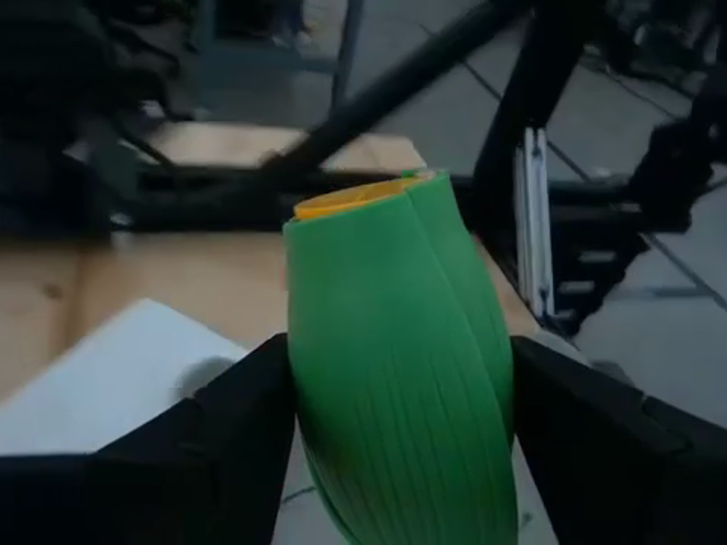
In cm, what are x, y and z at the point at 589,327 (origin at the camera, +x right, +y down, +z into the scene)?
(76.0, 18.6, 165.0)

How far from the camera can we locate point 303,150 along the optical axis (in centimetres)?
37.0

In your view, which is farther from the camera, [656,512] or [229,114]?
[229,114]

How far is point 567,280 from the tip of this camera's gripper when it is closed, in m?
0.49

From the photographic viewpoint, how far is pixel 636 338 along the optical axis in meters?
1.66

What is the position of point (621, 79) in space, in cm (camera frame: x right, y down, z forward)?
(206.0, -154.1, 392.1)

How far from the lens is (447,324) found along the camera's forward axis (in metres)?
0.08

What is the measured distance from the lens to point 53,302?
1.006 ft

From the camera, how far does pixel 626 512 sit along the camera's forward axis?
66 mm

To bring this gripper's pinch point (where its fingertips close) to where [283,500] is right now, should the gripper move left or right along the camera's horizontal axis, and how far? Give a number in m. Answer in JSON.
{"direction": "left", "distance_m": 0.047}

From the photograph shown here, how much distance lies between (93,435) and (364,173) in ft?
1.09

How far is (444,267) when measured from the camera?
0.273 ft

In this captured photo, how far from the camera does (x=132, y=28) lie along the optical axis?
8.415ft

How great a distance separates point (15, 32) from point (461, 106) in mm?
3103

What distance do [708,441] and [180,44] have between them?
9.852 feet

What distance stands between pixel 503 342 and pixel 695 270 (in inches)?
96.60

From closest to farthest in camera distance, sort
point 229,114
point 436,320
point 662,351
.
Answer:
point 436,320, point 662,351, point 229,114

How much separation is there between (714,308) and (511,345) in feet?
7.38

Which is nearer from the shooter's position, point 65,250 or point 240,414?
point 240,414

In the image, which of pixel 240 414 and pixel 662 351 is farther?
pixel 662 351

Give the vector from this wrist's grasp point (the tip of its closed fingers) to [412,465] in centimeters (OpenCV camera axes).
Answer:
(0.0, 1.3, -2.6)

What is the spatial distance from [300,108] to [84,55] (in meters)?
2.48

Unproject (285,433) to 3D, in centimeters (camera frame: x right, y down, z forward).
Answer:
(-1.5, 3.0, 9.1)

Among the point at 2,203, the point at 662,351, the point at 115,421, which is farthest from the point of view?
the point at 662,351

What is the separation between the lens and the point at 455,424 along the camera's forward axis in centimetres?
8.2

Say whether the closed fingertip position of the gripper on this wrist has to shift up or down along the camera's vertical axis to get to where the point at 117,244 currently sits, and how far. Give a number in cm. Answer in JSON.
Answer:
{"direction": "up", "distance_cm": 4.1}

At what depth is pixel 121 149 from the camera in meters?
0.40
